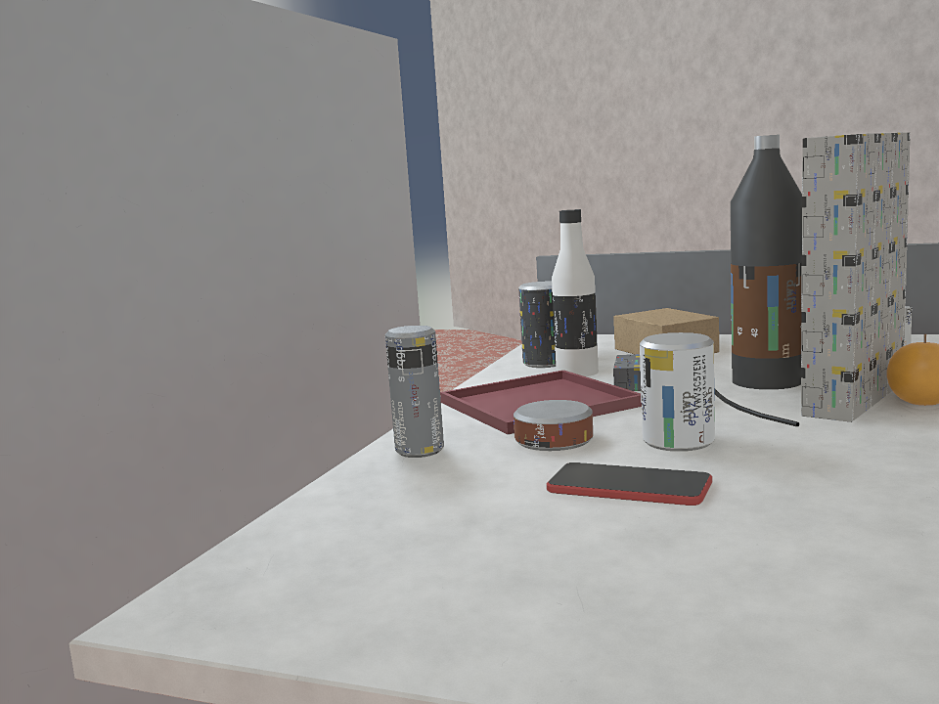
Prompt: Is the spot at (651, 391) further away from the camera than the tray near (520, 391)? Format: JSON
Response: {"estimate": false}

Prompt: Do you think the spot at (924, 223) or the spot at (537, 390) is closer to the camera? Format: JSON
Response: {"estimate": "spot at (537, 390)"}

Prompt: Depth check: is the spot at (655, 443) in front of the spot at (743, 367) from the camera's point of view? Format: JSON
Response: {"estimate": true}

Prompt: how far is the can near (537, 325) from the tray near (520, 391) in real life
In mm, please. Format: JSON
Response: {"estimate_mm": 162}

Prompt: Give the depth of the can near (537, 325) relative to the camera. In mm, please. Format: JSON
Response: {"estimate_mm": 1311}

